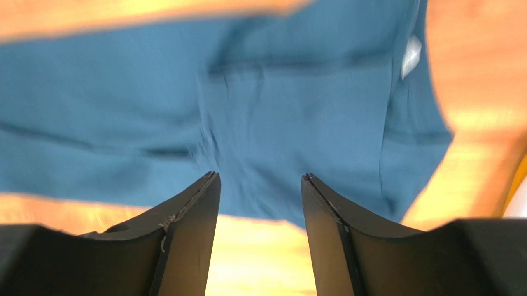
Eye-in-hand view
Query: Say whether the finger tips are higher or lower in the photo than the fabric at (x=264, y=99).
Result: lower
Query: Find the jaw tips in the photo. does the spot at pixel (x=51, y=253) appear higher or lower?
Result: lower
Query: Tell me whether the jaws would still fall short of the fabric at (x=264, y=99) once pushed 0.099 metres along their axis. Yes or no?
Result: yes
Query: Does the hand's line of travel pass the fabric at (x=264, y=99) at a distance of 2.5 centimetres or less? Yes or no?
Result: no
